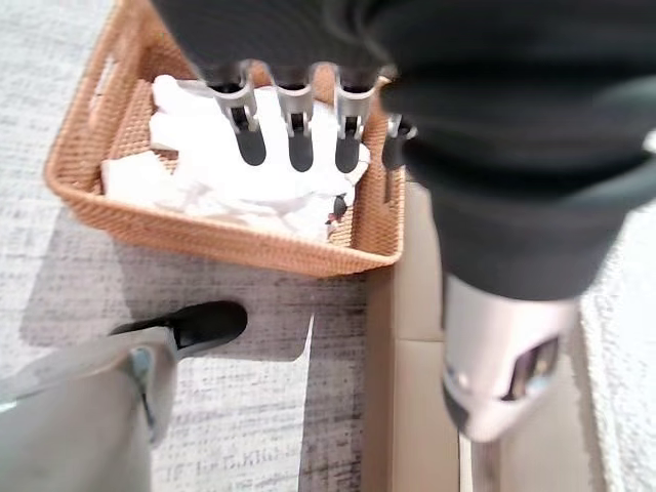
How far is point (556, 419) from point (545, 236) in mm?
344

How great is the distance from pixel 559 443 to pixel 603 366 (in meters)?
0.084

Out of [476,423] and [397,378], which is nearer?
[476,423]

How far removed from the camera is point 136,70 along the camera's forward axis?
0.449 m

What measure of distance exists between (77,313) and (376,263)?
1.481 feet

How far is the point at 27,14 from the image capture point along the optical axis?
1.730ft

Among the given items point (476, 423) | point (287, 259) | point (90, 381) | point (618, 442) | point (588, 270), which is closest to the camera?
point (588, 270)

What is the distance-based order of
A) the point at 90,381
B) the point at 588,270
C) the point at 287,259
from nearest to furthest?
the point at 588,270, the point at 90,381, the point at 287,259

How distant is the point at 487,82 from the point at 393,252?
38.9cm

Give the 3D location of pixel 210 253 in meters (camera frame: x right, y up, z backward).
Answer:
(-0.200, 0.016, -0.506)

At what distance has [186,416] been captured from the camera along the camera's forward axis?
503 mm

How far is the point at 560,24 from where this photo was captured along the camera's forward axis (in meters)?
0.042

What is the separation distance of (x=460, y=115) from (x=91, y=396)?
272 mm

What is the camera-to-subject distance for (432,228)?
17.38 inches

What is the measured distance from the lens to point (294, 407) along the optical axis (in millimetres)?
566

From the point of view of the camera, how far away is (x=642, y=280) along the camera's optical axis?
300 mm

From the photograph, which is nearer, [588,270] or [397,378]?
[588,270]

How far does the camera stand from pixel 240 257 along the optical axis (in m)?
0.512

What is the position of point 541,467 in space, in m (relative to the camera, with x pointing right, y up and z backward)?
(0.199, -0.199, -0.311)

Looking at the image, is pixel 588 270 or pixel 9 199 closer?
pixel 588 270

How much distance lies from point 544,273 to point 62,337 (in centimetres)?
60.7

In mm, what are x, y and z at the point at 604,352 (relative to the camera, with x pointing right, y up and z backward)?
(250, -83, -300)

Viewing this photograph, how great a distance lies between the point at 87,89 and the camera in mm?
340
